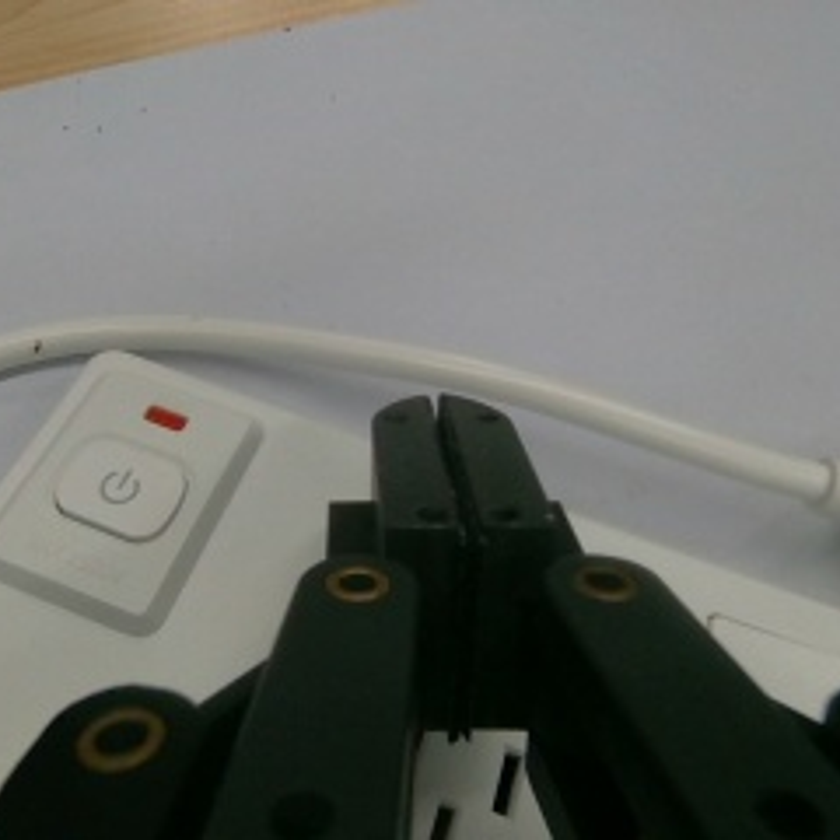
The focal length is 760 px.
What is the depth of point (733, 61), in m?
0.249
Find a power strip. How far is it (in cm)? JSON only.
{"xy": [113, 582], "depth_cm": 10.4}
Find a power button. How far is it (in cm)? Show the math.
Location: (124, 484)
Edges: (67, 468), (175, 509)
Size in the image = √((175 − 67)² + (509 − 468)²) = 116 px
Physical size ≈ 1.8 cm
Depth = focal length × physical size / size in the image = 760 × 1.8 / 116 = 11.8 cm
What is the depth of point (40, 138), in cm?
19.6
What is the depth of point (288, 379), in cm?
16.1
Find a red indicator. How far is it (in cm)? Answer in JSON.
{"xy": [159, 414], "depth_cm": 12.0}
